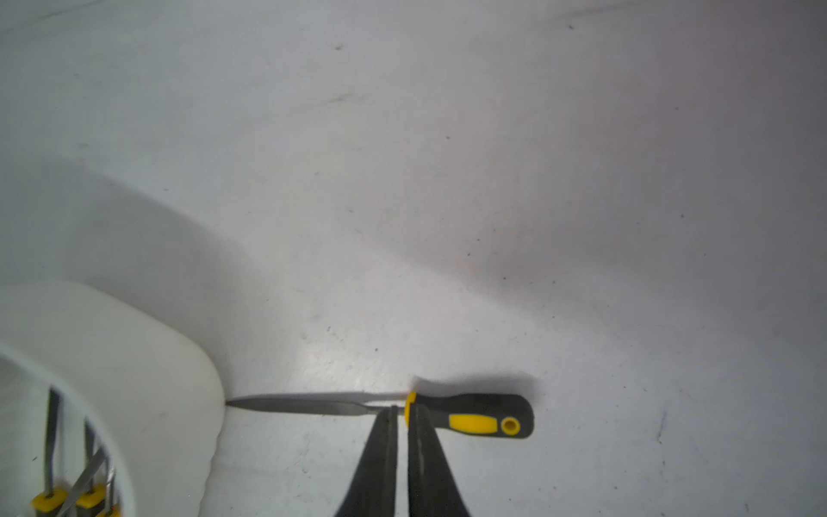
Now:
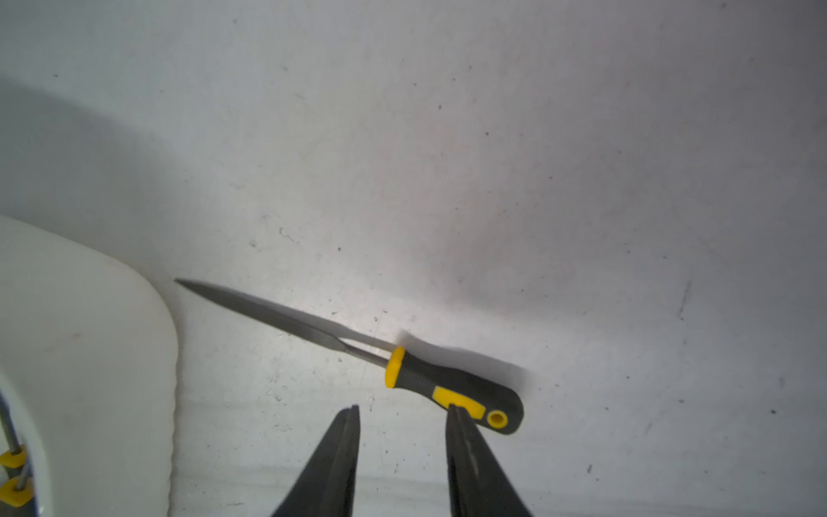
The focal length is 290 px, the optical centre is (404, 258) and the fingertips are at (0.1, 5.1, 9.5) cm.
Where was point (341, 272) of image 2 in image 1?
[375, 368]
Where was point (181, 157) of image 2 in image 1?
[255, 262]
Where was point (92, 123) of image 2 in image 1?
[188, 227]
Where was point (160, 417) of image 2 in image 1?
[197, 481]
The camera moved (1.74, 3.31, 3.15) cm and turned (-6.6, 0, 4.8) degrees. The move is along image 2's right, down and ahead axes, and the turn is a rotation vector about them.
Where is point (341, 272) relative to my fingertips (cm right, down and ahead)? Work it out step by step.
In image 1: (375, 368)
Lens distortion: small, but non-square pixels can throw off triangulation
Estimated depth ≈ 13.5 cm
Right of the camera = (x - centre x) * depth / focal length = (341 - 404) * 13.5 / 290 = -2.9 cm
Down from the camera = (y - centre y) * depth / focal length = (272 - 258) * 13.5 / 290 = 0.7 cm
Offset = (right, down, depth) - fingertips = (-2.9, 0.7, 13.5) - (0.1, 5.1, 9.5) = (-3.0, -4.4, 4.0) cm
Between the fingers? no
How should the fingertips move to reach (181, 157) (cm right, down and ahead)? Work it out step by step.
In image 1: (255, 262)
Lens distortion: small, but non-square pixels can throw off triangulation
Estimated depth ≈ 13.2 cm
Right of the camera ≈ -10.2 cm
Down from the camera ≈ -4.3 cm
Offset = (right, down, depth) - fingertips = (-10.2, -4.3, 13.2) - (0.1, 5.1, 9.5) = (-10.3, -9.4, 3.7) cm
Between the fingers? no
